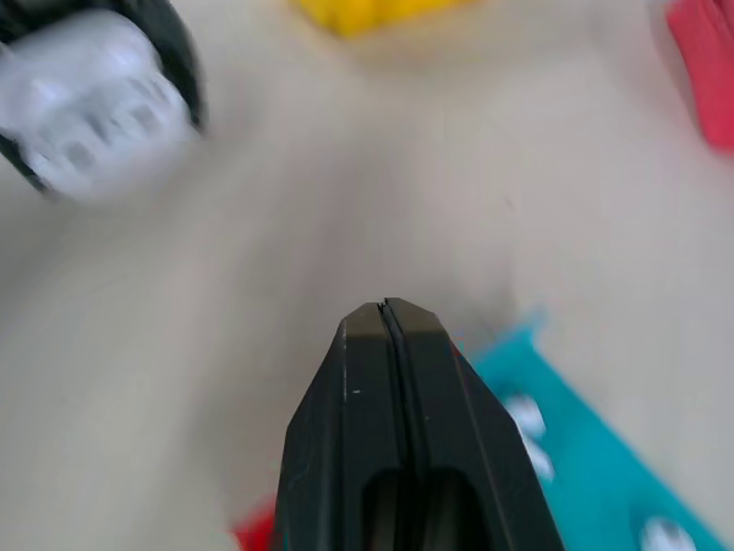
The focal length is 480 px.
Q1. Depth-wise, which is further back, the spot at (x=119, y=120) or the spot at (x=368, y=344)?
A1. The spot at (x=119, y=120) is deeper.

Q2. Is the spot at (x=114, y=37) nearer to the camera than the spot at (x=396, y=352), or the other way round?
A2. The spot at (x=396, y=352) is nearer the lens.

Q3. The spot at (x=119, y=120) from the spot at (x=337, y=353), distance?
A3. My estimate is 119mm.

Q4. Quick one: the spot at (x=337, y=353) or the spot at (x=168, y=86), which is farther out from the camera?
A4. The spot at (x=168, y=86) lies farther out.

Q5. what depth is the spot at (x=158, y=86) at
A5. It's about 148mm away.

